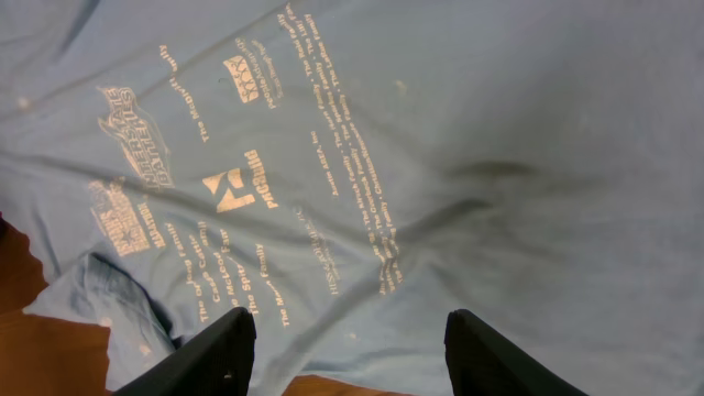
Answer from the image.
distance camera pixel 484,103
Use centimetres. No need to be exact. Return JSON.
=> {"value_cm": 24}
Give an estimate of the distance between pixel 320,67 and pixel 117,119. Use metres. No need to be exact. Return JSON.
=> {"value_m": 0.22}
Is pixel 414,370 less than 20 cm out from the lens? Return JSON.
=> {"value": false}
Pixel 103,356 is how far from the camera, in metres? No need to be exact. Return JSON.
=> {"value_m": 0.43}
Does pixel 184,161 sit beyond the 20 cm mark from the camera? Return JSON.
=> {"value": true}
